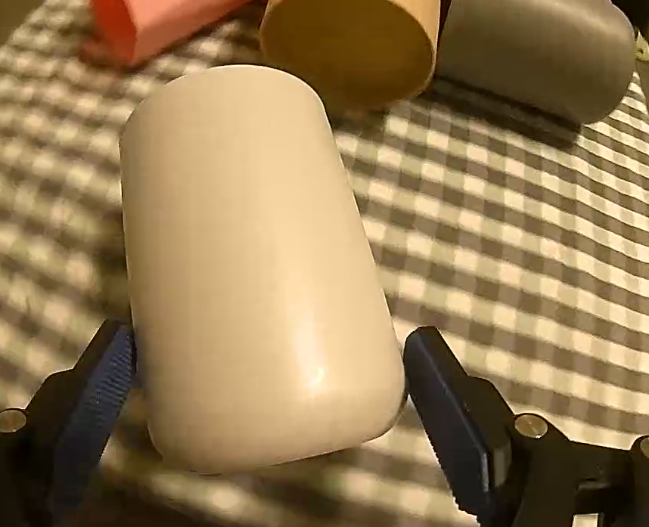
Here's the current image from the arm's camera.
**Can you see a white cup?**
Yep

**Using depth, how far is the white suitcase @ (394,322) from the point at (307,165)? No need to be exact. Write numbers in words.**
No white suitcase in this image

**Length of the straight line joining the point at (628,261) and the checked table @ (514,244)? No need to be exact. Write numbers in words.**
Sixty-eight millimetres

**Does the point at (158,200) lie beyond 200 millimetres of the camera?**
Nope

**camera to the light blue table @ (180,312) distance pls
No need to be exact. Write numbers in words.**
Not in the image

